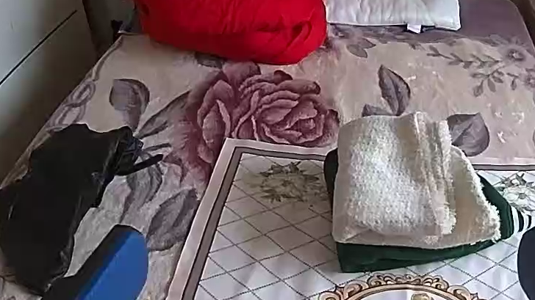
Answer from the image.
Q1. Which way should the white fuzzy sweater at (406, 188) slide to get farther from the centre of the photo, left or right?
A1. right

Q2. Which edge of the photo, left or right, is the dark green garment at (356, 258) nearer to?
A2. right

